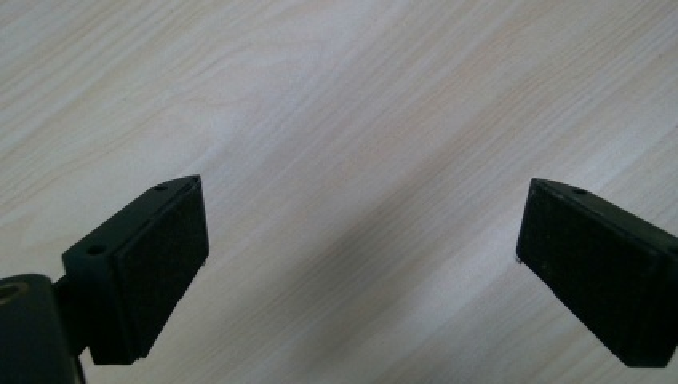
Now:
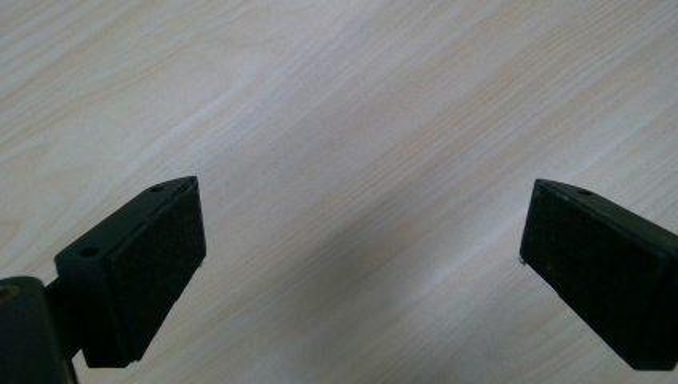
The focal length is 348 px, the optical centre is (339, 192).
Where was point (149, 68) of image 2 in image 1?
[127, 132]
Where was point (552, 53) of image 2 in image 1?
[530, 95]
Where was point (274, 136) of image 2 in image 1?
[254, 196]
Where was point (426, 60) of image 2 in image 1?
[402, 109]
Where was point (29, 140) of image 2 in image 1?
[13, 211]
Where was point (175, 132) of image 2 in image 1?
hidden
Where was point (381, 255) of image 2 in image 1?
[368, 311]
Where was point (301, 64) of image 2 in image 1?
[278, 121]
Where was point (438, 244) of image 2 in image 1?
[425, 296]
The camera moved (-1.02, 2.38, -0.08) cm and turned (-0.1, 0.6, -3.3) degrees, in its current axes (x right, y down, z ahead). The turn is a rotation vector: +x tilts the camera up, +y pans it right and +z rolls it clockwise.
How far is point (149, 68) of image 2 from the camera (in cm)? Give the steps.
In image 1: (127, 132)
Lens distortion: small
With the camera's turn undone = (127, 132) rotated by (0.1, -0.6, 3.3) degrees = (126, 119)
Parallax in y = 119 - 68 = 51 px
Pixels from centre = 119 - 192 = -73 px
Depth = (focal length · move down - pixels from centre · move ahead) / parallax = (348 · 2.38 - (-73) · (-0.08)) / 51 = (828.24 - 5.84) / 51 = 822.4 / 51 = 16.1 cm
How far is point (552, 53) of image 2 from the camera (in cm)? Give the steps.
In image 1: (530, 95)
Lens distortion: small
With the camera's turn undone = (530, 95) rotated by (0.1, -0.6, 3.3) degrees = (531, 106)
Parallax in y = 106 - 53 = 53 px
Pixels from centre = 106 - 192 = -86 px
Depth = (focal length · move down - pixels from centre · move ahead) / parallax = (348 · 2.38 - (-86) · (-0.08)) / 53 = (828.24 - 6.88) / 53 = 821.36 / 53 = 15.5 cm
